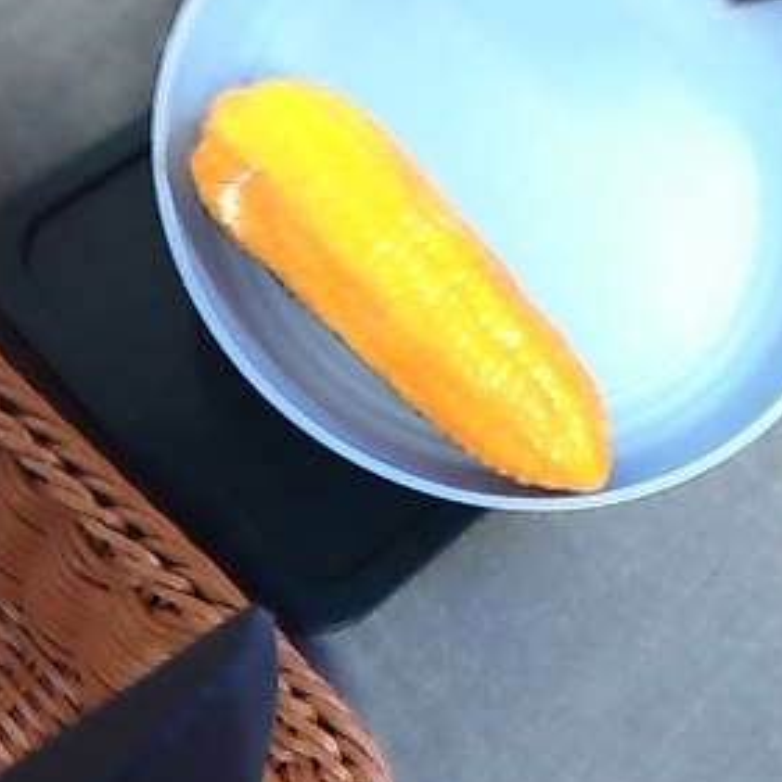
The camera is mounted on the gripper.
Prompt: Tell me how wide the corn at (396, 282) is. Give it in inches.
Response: Somewhere near 1.8 in.

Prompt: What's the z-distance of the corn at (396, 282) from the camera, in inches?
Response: 12.9 in or so.

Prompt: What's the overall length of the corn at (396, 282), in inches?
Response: About 5.7 in.

